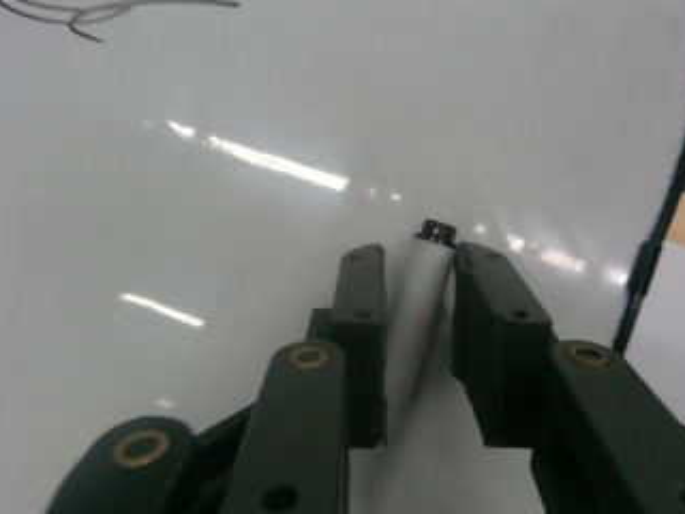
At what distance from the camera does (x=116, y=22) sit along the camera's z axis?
0.124m

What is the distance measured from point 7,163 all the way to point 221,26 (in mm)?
66

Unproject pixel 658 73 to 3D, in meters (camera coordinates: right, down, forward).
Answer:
(0.075, -0.043, 0.104)

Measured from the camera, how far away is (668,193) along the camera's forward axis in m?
0.103

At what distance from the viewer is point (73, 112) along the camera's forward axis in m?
0.126

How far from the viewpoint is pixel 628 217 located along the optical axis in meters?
0.104

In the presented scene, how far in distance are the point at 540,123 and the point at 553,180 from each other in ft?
0.048

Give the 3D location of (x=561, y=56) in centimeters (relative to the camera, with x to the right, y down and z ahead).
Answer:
(5.3, -4.8, 10.8)

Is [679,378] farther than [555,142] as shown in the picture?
Yes

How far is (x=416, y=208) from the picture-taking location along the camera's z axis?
0.346 feet

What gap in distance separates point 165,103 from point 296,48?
3.7cm

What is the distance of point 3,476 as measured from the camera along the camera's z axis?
12.2cm

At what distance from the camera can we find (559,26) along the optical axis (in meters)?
0.108

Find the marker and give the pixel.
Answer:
(418, 294)

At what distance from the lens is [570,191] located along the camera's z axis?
0.107m

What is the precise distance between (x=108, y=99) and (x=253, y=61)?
0.039 metres

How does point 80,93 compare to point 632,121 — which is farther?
point 80,93

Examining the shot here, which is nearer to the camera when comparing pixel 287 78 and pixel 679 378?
pixel 287 78
